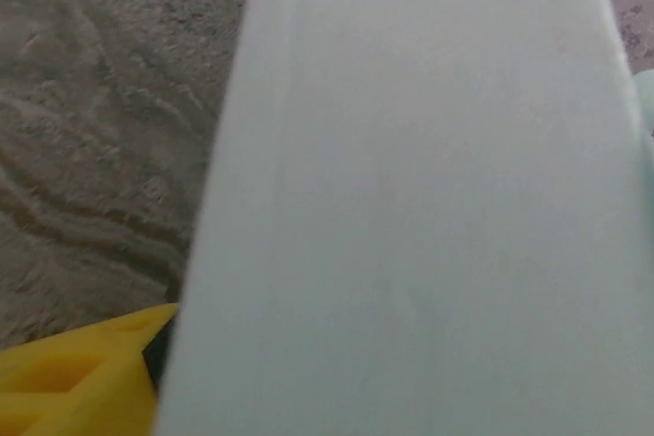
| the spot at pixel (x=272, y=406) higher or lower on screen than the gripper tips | lower |
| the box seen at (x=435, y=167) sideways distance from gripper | right by 0.4 inches |
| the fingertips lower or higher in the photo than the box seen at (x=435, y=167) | lower |
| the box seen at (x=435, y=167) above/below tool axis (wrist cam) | up by 1.7 inches |
